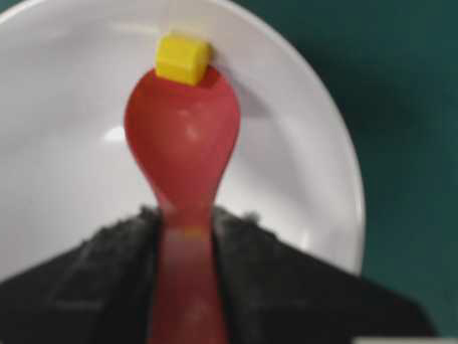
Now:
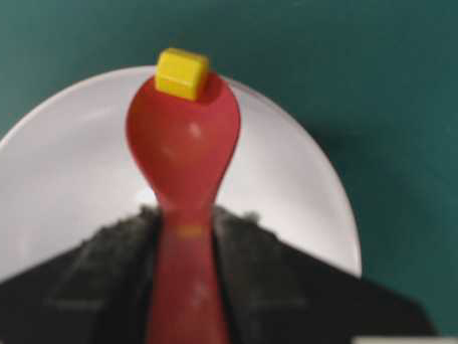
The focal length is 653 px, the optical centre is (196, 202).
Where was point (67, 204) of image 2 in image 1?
[26, 144]
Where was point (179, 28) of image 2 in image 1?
out of view
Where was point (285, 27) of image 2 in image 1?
out of view
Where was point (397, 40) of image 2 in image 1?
out of view
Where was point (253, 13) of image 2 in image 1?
out of view
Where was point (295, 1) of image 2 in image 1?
out of view
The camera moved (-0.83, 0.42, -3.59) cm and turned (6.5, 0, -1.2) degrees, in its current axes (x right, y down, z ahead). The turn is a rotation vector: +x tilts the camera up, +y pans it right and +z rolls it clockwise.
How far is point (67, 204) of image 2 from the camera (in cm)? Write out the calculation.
Match in image 1: (26, 144)
Lens distortion: small
Without the rotation = (26, 144) rotated by (-6.5, 0, 1.2) degrees = (27, 215)
Disparity in x = 27 - 67 = -40 px
Pixels from centre = 27 - 196 = -169 px
Depth = (focal length × move right - pixels from centre × move ahead) / disparity = (653 × (-0.83) - (-169) × (-3.59)) / (-40) = (-541.99 - 606.71) / (-40) = -1148.7 / (-40) = 28.7 cm
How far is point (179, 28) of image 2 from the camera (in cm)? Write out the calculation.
Match in image 1: out of view, so can't triangulate
Estimated depth ≈ 32.8 cm
